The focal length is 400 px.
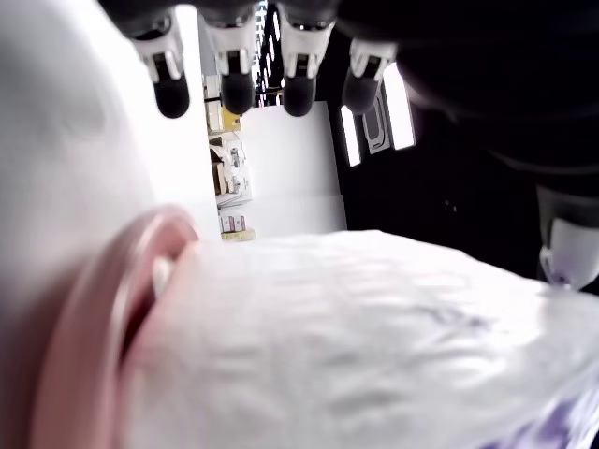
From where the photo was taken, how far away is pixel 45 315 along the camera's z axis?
0.047 meters

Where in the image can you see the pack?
(373, 346)

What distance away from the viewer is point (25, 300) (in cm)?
4.2

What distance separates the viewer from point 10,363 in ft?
0.113
